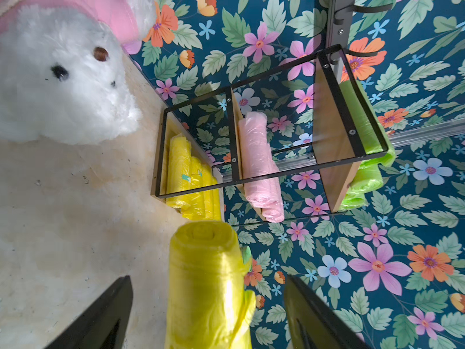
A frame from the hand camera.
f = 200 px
Along the gripper's pointing direction, the yellow roll near 179,146 lies ahead of the fingertips by 34 cm.
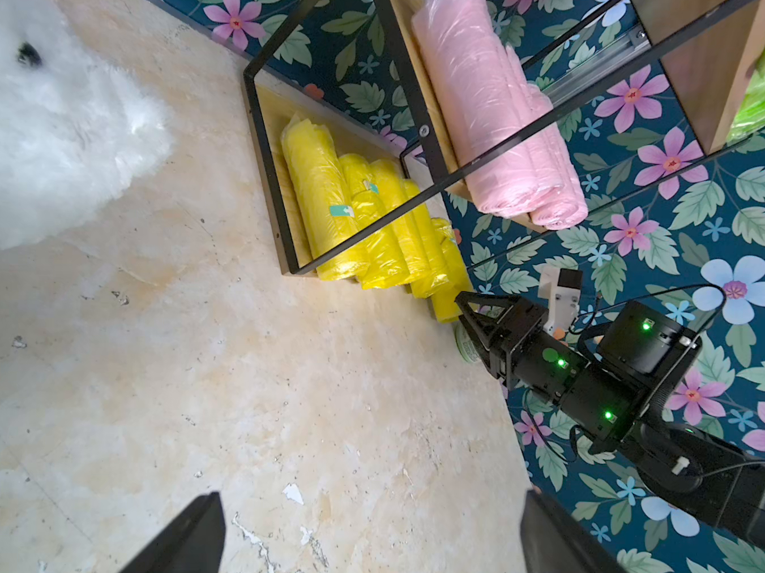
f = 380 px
Along the gripper's pointing direction, the outermost pink roll near 453,27 lies ahead of the fingertips by 25 cm.
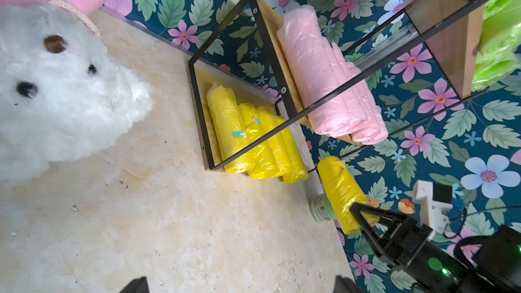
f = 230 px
Along the gripper's pointing direction, the roll near 220,98 lies ahead of the fingertips by 34 cm.
